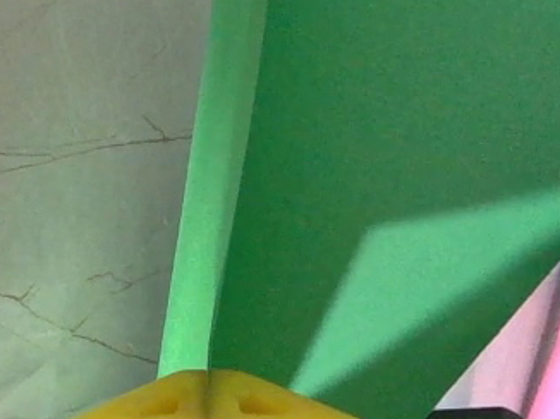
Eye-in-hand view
<question>The point at [514, 352] to the point at [523, 35], how far? Answer in cm.</question>
<answer>Roughly 28.4 centimetres in a straight line.</answer>
<question>Quick one: depth of the point at [121, 19]? Answer in cm.</question>
<answer>Depth: 11.2 centimetres.</answer>
<question>How far is the point at [50, 182] from where the picture was taken? Answer in cm.</question>
<answer>11.0 centimetres from the camera.</answer>
<question>Let me know whether the point at [231, 375] is farther from the camera than 20 centimetres.</question>
<answer>no</answer>
